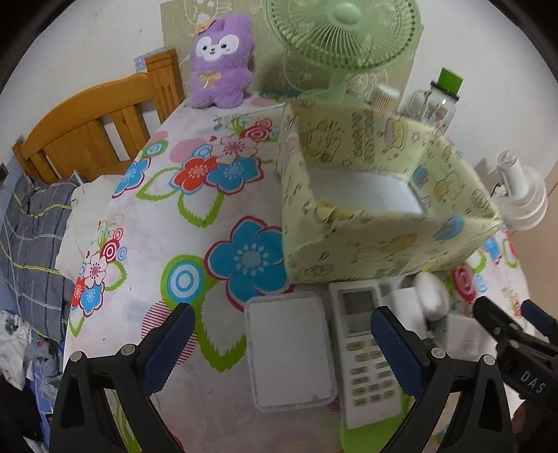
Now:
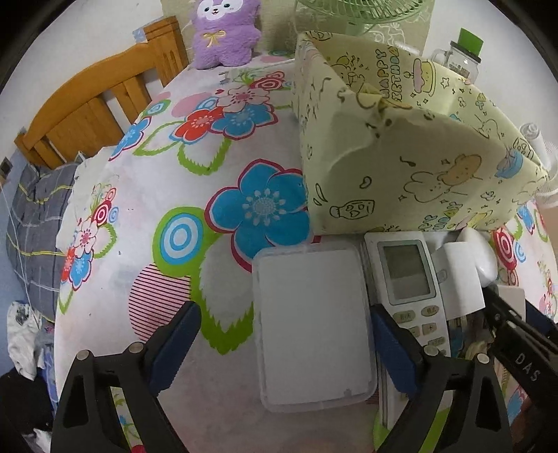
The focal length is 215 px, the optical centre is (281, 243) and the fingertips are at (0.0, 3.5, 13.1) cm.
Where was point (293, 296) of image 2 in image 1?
[273, 331]
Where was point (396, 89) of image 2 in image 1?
[368, 147]
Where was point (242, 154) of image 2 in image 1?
[234, 209]
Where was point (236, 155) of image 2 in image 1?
[228, 210]
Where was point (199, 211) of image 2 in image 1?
[199, 260]
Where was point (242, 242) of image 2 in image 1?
[235, 287]
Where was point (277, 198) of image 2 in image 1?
[261, 251]
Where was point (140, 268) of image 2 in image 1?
[150, 303]
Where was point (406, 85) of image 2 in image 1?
[378, 143]
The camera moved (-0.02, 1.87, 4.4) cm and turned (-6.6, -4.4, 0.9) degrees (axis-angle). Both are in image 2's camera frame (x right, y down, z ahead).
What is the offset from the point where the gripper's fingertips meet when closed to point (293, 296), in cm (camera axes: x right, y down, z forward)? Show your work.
Same point in image 1: (273, 331)
Lens distortion: small
Corrected for the turn = (273, 331) rotated by (6.6, 4.4, -0.9) degrees = (291, 303)
Shift in y = 303 - 296 = 7 px, too small to triangulate
Estimated depth ~ 10.3 cm
Right of the camera = (x - centre x) * depth / focal length = (293 - 281) * 10.3 / 215 = 0.6 cm
Down from the camera = (y - centre y) * depth / focal length = (296 - 243) * 10.3 / 215 = 2.5 cm
Offset = (right, down, depth) - fingertips = (0.6, 2.5, 10.3) - (0.0, 3.5, 13.1) = (0.6, -1.0, -2.8) cm
Would closing now pinch that exact spot? maybe
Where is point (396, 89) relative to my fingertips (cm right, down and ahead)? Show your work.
Same point in image 1: (368, 147)
Lens distortion: too large to triangulate
Estimated depth ~ 15.2 cm
Right of the camera ~ 11.7 cm
Down from the camera ~ -15.8 cm
Offset = (right, down, depth) - fingertips = (11.7, -15.8, 15.2) - (0.0, 3.5, 13.1) = (11.7, -19.3, 2.1) cm
Would closing now pinch that exact spot? no
